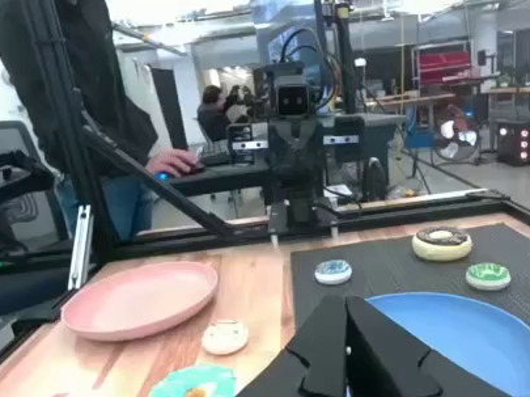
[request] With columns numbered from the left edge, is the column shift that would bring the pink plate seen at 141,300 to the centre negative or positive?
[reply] positive
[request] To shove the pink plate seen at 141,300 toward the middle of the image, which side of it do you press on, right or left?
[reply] left
